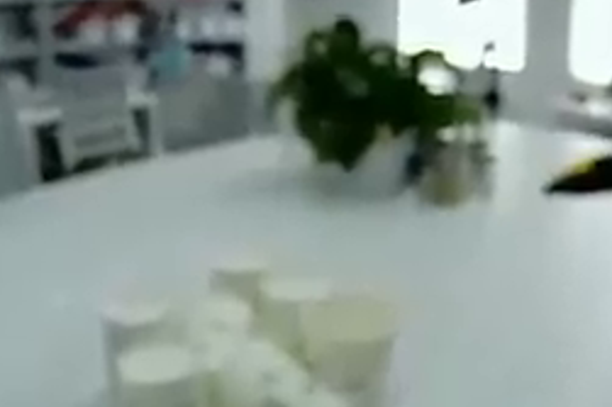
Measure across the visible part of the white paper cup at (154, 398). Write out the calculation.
Physical size ≈ 5.4 cm
Edge pixels: (120, 398), (206, 398)
Size in pixels = 206 - 120 = 86 px
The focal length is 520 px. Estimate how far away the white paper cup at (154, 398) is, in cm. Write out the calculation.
Distance = focal length * physical size / size in pixels = 520 * 5.4 / 86 = 32.7 cm
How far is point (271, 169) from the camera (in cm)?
114.5
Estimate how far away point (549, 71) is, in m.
4.58
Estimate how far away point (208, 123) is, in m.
3.30
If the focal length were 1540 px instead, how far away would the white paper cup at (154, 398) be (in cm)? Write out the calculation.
Distance = focal length * physical size / size in pixels = 1540 * 5.4 / 86 = 96.7 cm
